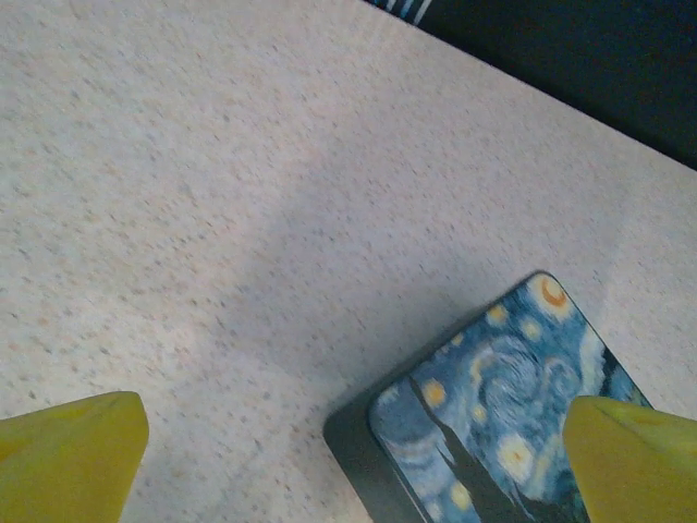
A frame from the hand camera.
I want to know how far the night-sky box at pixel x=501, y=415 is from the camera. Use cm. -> Around 22.4 cm.
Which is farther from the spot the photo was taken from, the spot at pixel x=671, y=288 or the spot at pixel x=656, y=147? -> The spot at pixel x=656, y=147.
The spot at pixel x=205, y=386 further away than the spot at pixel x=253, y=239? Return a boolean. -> False
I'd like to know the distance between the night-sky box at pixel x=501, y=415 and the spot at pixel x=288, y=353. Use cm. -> Around 13.2 cm.
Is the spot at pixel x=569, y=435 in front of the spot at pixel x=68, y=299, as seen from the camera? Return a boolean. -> True
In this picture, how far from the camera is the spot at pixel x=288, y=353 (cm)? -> Around 27.4 cm.
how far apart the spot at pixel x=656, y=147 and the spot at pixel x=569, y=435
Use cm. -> Around 67.7 cm.
